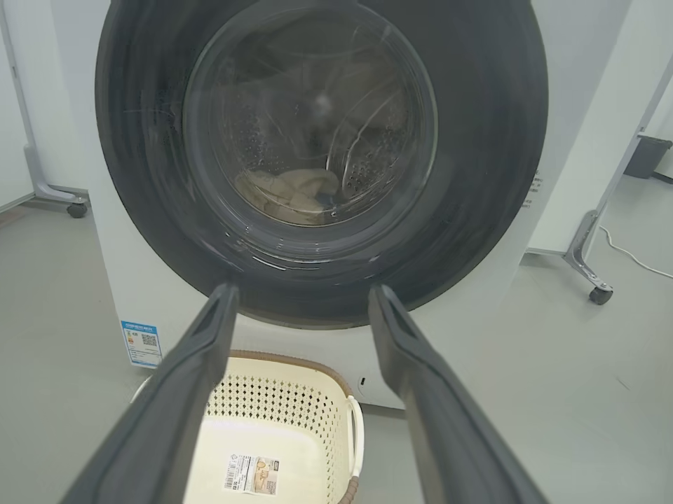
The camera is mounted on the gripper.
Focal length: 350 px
Which one is less deep in the scene, the point at (585, 66) or the point at (525, 406)?
the point at (585, 66)
Please report how much more distance separates the camera from the point at (395, 257) than from the point at (464, 41). Give it in cm.
about 12.3 cm
Need to know the nearer one: the point at (384, 311) or the point at (479, 384).
the point at (384, 311)
what is distance of the point at (655, 20) to the camera
Give it in cm.
about 88.7 cm
